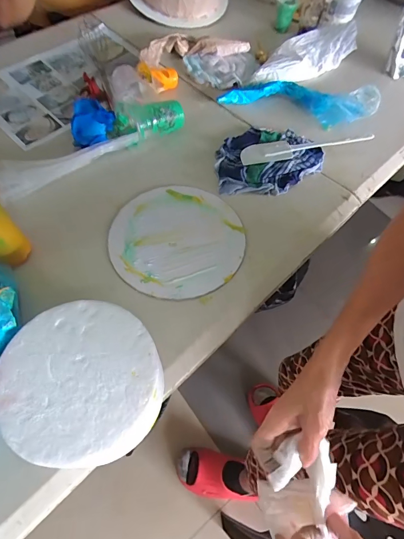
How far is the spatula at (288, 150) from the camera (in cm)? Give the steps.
Opposite edges: (239, 156), (374, 136)
Actual span ≈ 22.8 cm
Apparent span = √((374 − 239)² + (156 − 136)²) = 136 px
Focal length ≈ 330 px
Distance from the camera = focal length × actual span ÷ apparent span = 330 × 22.8 ÷ 136 = 55.3 cm
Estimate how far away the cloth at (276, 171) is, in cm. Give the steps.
Opposite edges: (215, 160), (323, 162)
Actual span ≈ 17.9 cm
Apparent span = √((323 − 215)² + (162 − 160)²) = 108 px
Distance from the camera = focal length × actual span ÷ apparent span = 330 × 17.9 ÷ 108 = 54.7 cm
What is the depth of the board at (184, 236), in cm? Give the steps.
Opposite edges: (107, 243), (246, 243)
Actual span ≈ 20.4 cm
Apparent span = 246 − 107 = 139 px
Distance from the camera = focal length × actual span ÷ apparent span = 330 × 20.4 ÷ 139 = 48.4 cm
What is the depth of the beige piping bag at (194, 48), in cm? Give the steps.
Opposite edges: (139, 59), (249, 43)
Actual span ≈ 22.6 cm
Apparent span = √((249 − 139)² + (59 − 43)²) = 111 px
Distance from the camera = focal length × actual span ÷ apparent span = 330 × 22.6 ÷ 111 = 67.2 cm
